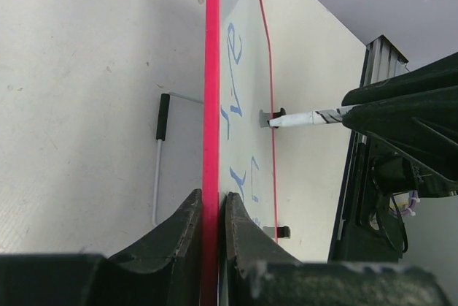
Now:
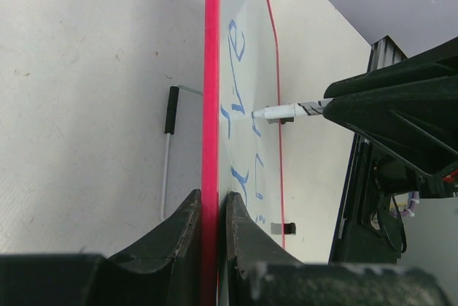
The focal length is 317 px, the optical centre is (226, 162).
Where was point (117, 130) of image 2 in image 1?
[109, 140]
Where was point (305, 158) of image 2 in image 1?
[301, 160]
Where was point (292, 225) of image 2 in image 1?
[286, 228]
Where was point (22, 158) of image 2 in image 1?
[16, 171]
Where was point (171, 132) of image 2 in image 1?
[163, 138]
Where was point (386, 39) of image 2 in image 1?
[381, 38]
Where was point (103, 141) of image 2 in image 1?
[96, 151]
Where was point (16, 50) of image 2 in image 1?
[9, 66]
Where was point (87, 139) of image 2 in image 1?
[80, 150]
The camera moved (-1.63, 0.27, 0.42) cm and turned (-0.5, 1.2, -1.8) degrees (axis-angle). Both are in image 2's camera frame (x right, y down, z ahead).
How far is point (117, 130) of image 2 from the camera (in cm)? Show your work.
In image 1: (109, 140)
Lens distortion: small
Without the rotation = (109, 140) rotated by (0.5, -1.2, 1.8) degrees = (102, 133)
Parallax in x = 102 - 117 = -15 px
Pixels from centre = 102 - 226 = -124 px
Depth = (focal length * move right - pixels from centre * move ahead) / parallax = (317 * (-1.63) - (-124) * 0.42) / (-15) = (-516.71 - (-52.08)) / (-15) = -464.63 / (-15) = 31.0 cm
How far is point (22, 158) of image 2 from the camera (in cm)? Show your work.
In image 1: (16, 171)
Lens distortion: small
Without the rotation = (16, 171) rotated by (0.5, -1.2, 1.8) degrees = (6, 162)
Parallax in x = 6 - 22 = -16 px
Pixels from centre = 6 - 226 = -220 px
Depth = (focal length * move right - pixels from centre * move ahead) / parallax = (317 * (-1.63) - (-220) * 0.42) / (-16) = (-516.71 - (-92.4)) / (-16) = -424.31 / (-16) = 26.5 cm
